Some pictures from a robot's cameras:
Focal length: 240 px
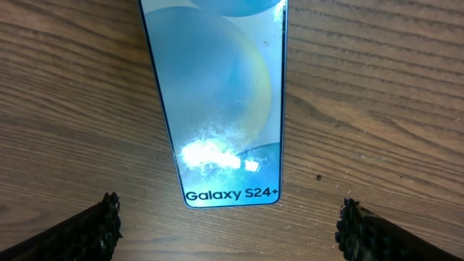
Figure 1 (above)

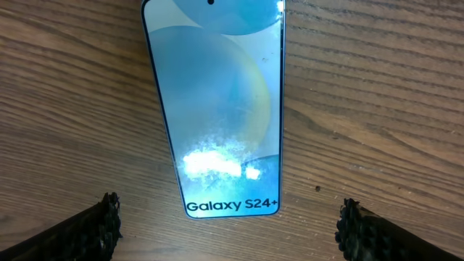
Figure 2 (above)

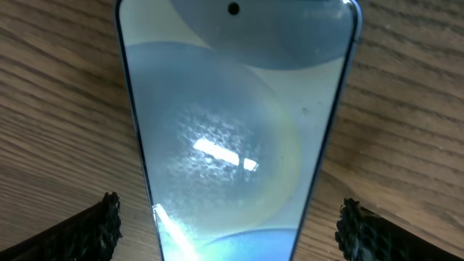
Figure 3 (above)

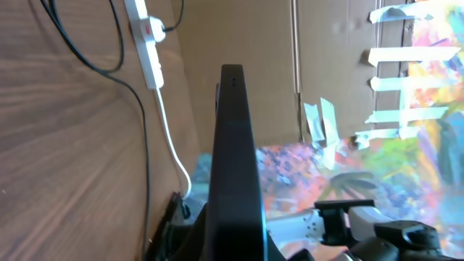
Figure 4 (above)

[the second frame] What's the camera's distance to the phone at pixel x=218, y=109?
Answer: 146 mm.
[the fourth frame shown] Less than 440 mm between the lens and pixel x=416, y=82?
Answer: Nope.
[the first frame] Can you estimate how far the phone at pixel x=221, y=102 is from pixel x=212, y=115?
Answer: 10 mm.
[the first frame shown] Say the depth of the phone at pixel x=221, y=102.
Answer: 143 mm.
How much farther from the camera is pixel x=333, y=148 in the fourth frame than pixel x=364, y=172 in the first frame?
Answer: 864 mm.
